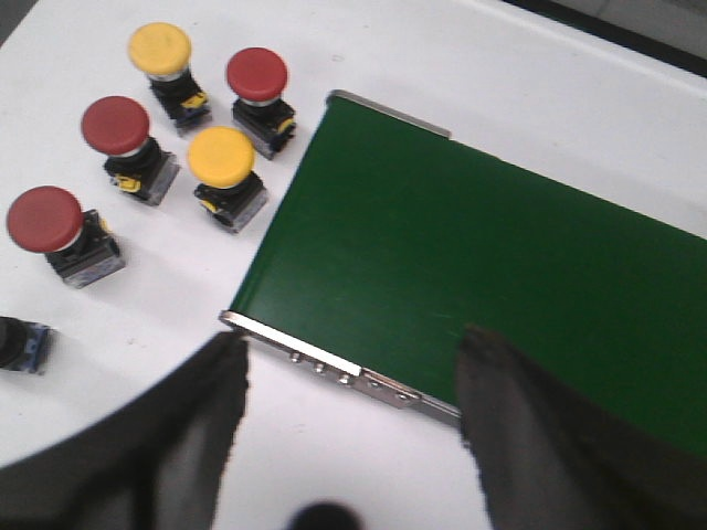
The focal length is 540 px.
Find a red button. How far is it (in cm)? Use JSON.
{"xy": [114, 124], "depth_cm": 31.4}
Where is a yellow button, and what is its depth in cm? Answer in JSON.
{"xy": [222, 154], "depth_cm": 31.3}
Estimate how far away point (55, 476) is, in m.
0.07
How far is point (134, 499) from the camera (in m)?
0.06
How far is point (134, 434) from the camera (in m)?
0.08
